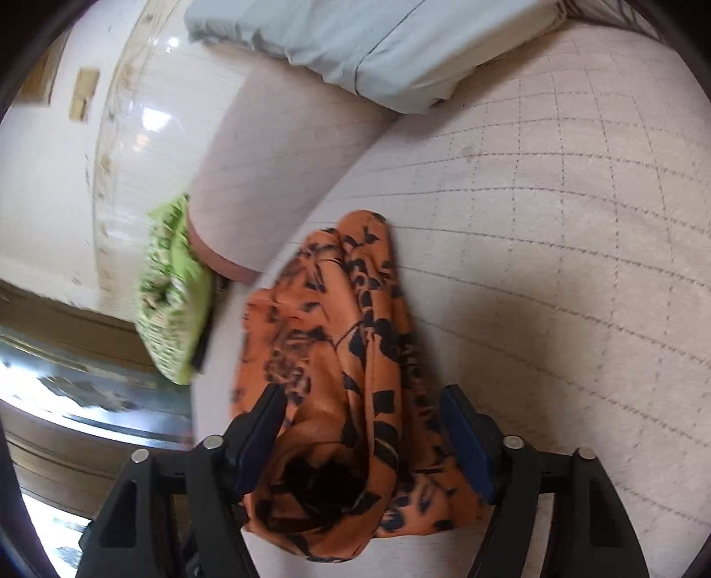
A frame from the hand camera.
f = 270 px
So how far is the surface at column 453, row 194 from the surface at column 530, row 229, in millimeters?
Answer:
75 millimetres.
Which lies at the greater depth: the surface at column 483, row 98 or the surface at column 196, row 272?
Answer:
The surface at column 196, row 272.
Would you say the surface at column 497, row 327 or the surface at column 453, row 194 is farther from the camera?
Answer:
The surface at column 453, row 194.
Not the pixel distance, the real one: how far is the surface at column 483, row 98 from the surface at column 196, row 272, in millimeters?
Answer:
579 millimetres.
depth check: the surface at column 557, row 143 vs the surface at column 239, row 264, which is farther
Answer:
The surface at column 239, row 264.
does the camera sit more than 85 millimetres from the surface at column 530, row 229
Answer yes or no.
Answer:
Yes.
